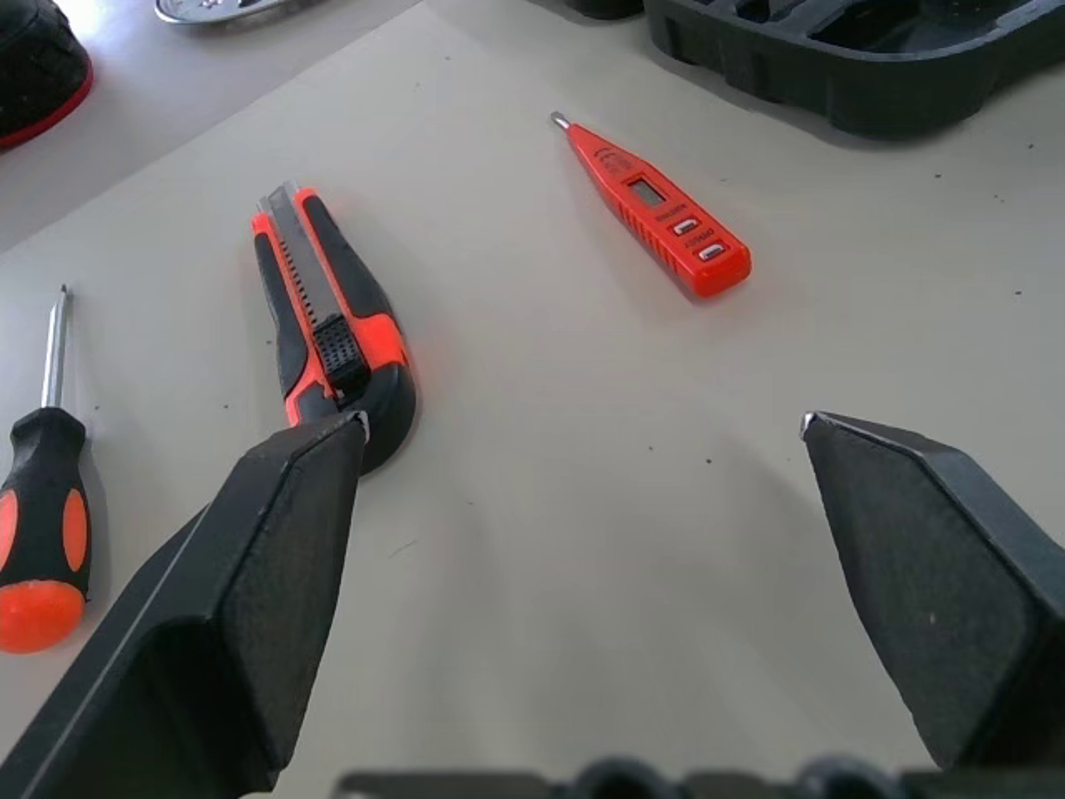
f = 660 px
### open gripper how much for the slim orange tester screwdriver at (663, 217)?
0.6 inches.

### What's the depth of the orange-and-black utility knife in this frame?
6.6 inches.

